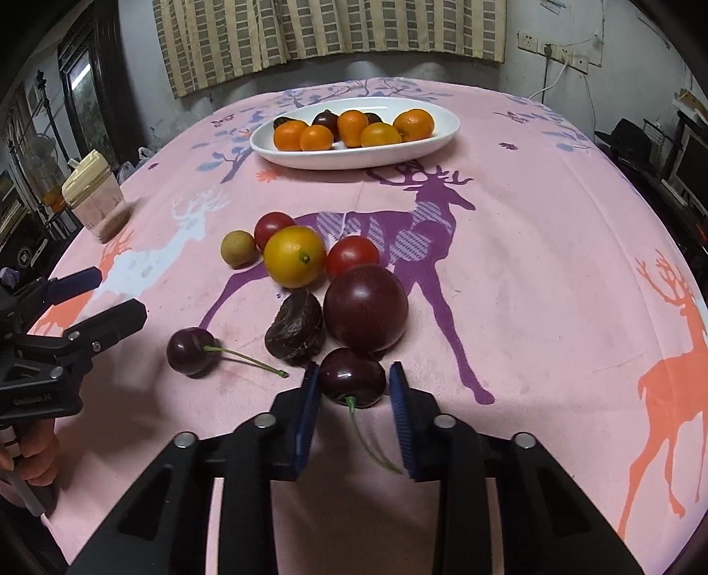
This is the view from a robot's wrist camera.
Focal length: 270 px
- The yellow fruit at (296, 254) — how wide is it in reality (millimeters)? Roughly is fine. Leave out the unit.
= 36
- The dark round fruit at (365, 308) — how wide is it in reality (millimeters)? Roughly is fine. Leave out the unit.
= 38
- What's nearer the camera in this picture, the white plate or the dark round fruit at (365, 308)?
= dark round fruit
